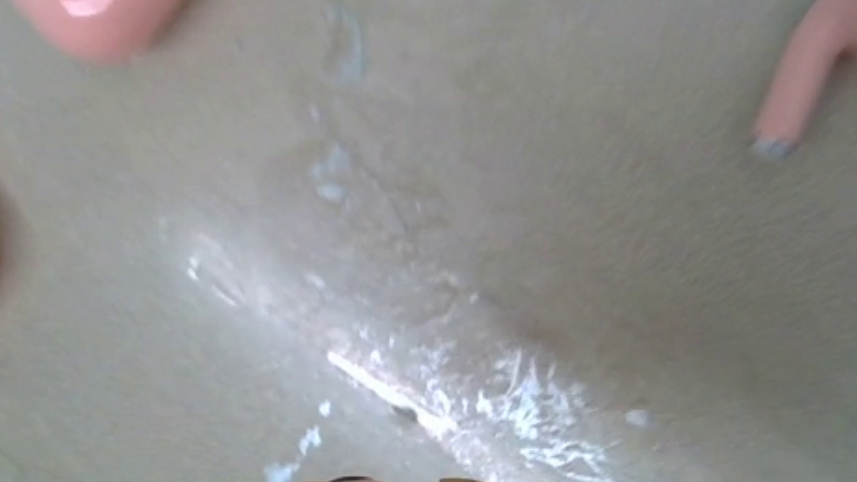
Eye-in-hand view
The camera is thirteen centimetres above the floor.
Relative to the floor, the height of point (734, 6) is zero centimetres.
